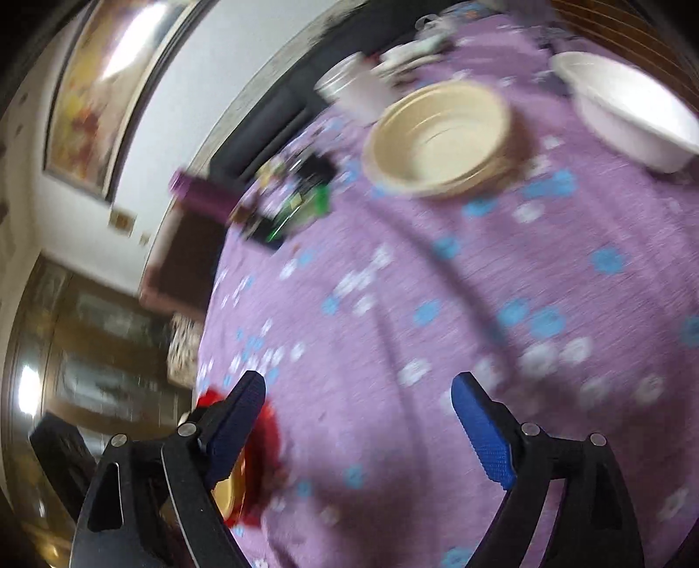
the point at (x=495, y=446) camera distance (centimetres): 7
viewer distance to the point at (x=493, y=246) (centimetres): 18
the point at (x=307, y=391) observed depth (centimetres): 26
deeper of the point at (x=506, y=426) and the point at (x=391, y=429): point at (x=391, y=429)
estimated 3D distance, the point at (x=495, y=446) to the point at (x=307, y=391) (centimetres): 22
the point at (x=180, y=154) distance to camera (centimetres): 139
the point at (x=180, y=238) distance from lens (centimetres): 130
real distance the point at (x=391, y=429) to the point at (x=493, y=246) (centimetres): 16
